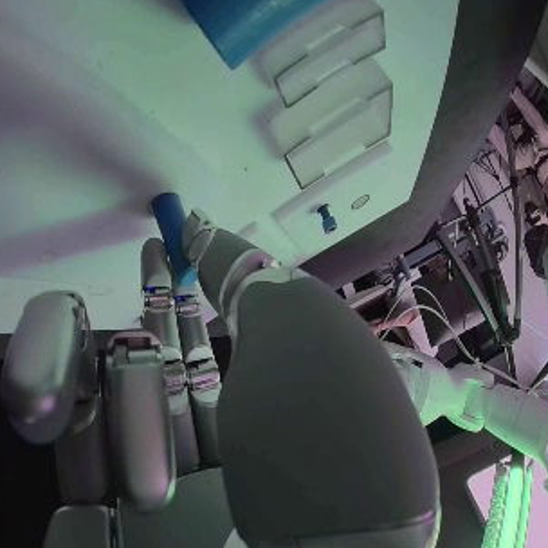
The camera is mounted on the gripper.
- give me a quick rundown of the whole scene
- A grey robotic hand is pinching a blue cylindrical piece at a pale work surface. Further up the table there's a larger blue object, some clear slotted holders and a small dark blue part. Cables, equipment and a green-lit area are visible in the background on the right.
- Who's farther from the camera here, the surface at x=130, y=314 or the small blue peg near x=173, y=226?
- the surface at x=130, y=314
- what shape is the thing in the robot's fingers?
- Cylindrical, like a short rod
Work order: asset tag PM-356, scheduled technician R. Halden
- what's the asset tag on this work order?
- The asset tag is PM-356.
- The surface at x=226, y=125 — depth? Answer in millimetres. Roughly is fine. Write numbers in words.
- one hundred nineteen millimetres
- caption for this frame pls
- A grey robotic hand holds a blue cylinder between its thumb and fingers over a pale tabletop.
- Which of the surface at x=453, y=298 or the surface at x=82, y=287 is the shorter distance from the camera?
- the surface at x=82, y=287
